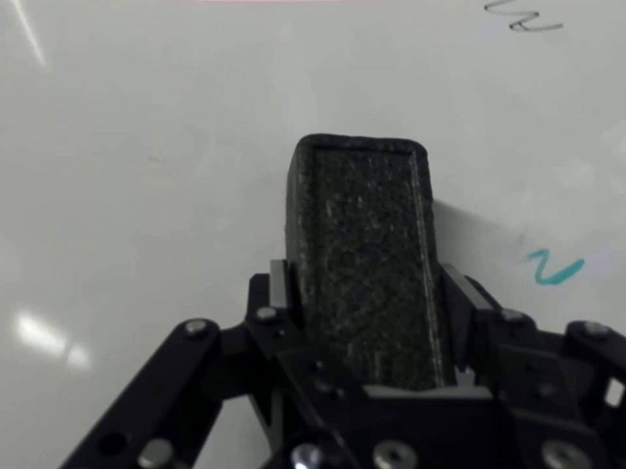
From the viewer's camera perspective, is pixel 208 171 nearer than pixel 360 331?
No

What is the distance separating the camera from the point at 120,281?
17.2 centimetres

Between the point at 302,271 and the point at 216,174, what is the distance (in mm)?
73

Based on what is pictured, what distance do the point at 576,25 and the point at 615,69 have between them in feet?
0.113

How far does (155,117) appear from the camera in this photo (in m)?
0.200

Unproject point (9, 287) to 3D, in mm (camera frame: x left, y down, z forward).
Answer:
(110, 19, 163)

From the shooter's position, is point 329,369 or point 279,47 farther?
point 279,47

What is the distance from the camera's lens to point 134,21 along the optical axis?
8.59 inches

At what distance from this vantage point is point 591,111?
263mm

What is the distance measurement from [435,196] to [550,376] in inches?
5.02

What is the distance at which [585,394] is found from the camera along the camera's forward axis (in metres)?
0.124

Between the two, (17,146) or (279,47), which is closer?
(17,146)

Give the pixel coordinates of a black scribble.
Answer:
(523, 17)

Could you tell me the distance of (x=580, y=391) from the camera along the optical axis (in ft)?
0.400

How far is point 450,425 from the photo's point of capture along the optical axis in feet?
0.306

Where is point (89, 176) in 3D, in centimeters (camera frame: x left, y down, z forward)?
(9.0, -2.3, 18.4)

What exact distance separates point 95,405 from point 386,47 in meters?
0.213

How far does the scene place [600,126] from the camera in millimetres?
260
